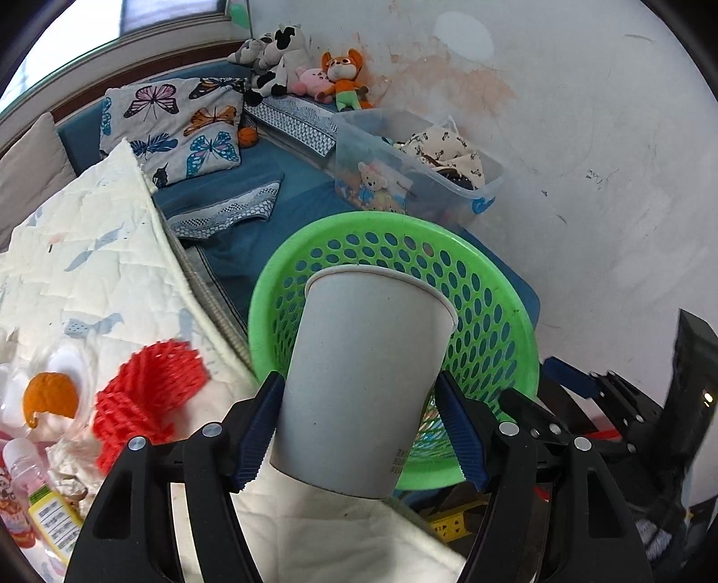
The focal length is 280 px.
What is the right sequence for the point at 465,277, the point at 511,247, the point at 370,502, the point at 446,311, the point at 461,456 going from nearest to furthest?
the point at 461,456, the point at 446,311, the point at 370,502, the point at 465,277, the point at 511,247

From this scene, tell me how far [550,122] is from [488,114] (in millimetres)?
183

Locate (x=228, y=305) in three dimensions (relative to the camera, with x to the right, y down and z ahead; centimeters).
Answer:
(-26.7, 0.0, 52.8)

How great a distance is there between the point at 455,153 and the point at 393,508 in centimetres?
70.1

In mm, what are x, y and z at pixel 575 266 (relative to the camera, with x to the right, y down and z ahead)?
(639, -115, 624)

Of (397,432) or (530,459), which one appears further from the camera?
(397,432)

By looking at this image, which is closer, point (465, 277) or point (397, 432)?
point (397, 432)

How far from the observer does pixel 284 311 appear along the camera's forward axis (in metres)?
0.252

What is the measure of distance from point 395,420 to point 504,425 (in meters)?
0.038

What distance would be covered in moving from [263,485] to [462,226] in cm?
79.3

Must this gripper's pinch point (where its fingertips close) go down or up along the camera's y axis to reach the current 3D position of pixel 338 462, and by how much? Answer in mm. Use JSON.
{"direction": "down", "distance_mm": 18}

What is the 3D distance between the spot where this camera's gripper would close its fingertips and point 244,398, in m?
0.090

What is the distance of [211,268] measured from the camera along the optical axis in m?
0.566

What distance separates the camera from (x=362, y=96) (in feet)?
2.530

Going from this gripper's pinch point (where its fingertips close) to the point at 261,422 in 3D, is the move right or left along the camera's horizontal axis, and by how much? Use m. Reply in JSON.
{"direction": "left", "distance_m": 0.033}

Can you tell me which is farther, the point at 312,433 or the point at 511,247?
the point at 511,247

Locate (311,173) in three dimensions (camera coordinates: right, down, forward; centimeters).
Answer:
(-15.5, -44.0, 84.1)

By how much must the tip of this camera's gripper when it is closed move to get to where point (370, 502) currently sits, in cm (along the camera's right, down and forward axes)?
(0.9, 9.4, 1.7)

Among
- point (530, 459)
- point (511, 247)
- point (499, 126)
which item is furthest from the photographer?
point (511, 247)

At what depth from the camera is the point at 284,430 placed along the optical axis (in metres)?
0.093

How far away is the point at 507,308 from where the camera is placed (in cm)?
27.3

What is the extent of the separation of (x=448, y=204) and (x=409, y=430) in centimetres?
55.6

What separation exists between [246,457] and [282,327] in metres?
0.191

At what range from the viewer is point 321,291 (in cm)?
10.5

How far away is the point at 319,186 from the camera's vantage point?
80.3 centimetres

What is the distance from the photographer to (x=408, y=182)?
586 millimetres

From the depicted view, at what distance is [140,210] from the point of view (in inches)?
9.21
